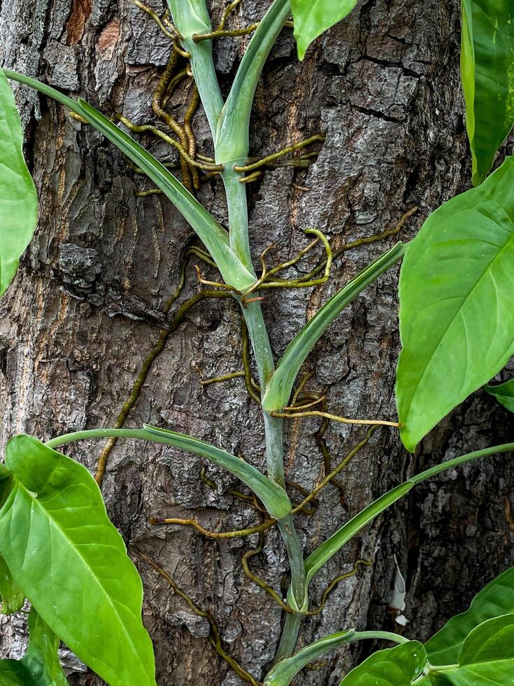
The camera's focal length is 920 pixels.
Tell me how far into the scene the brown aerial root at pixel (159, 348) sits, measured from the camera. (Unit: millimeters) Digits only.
488

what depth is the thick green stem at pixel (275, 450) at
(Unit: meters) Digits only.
0.47

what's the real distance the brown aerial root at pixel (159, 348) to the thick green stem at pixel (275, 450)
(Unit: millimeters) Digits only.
83

